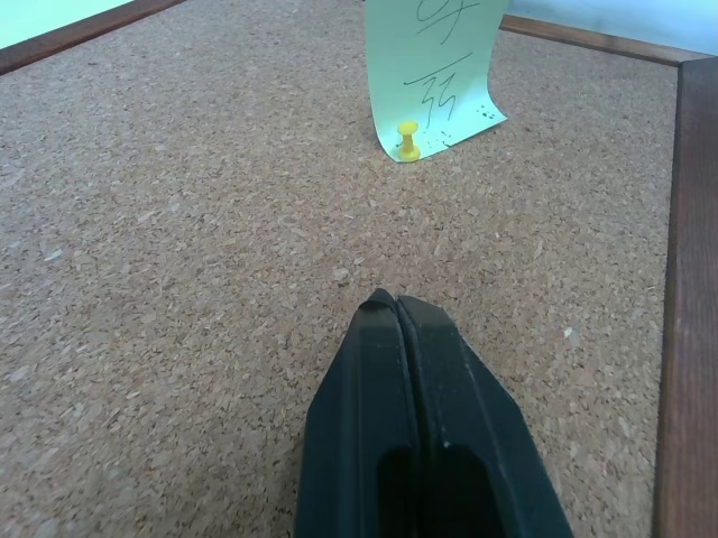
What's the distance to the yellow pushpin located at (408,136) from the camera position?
14.9 centimeters
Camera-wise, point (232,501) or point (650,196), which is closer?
Point (232,501)
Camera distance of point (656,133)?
16.9 centimeters
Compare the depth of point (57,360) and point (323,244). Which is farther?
Point (323,244)
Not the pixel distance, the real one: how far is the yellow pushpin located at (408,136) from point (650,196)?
8.1 centimeters
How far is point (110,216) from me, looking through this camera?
12.8 centimeters
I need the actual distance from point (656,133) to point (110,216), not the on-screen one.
19.6 centimeters
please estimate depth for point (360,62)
20.2 centimeters
